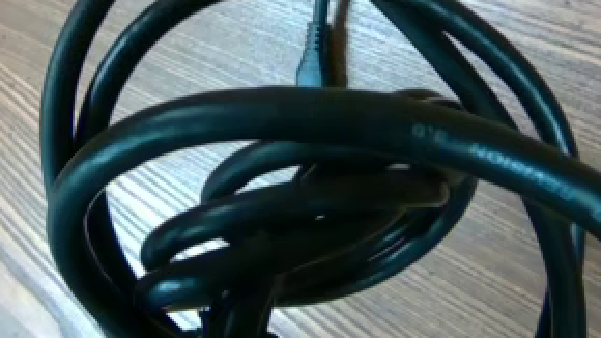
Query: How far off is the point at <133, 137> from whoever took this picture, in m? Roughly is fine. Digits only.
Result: 0.09
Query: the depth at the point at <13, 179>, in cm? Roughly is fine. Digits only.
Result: 41
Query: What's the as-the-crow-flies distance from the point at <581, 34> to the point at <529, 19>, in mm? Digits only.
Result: 17
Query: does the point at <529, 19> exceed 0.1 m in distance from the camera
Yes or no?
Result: Yes.
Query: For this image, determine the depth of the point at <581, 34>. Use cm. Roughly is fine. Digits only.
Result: 22
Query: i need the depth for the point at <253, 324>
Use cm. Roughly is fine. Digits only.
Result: 9
